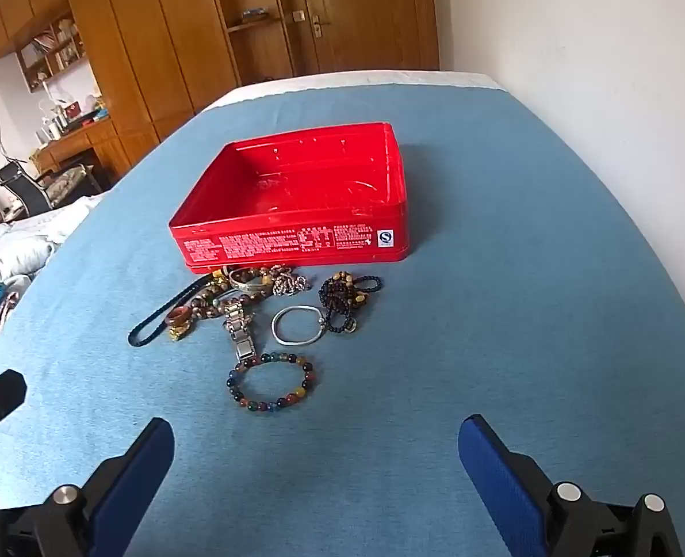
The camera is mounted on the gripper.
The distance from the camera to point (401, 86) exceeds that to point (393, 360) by 64.6 cm.
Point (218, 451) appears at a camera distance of 21.7 cm.
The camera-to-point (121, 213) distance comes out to 53.2 cm.
